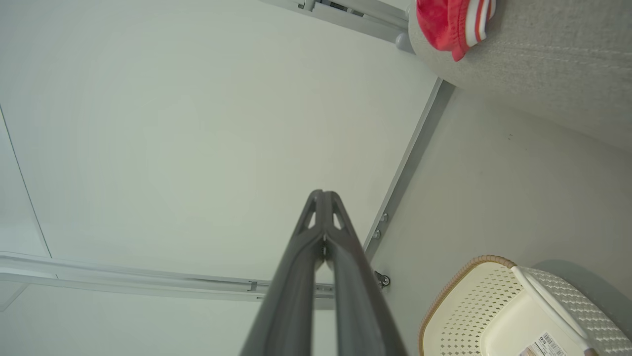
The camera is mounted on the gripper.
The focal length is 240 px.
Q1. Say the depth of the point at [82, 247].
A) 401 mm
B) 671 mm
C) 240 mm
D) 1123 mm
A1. B

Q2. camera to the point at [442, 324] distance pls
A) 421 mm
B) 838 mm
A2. A

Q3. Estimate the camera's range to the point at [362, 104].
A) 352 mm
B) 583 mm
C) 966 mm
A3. B

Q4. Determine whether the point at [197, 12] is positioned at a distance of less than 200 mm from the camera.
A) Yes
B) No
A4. B

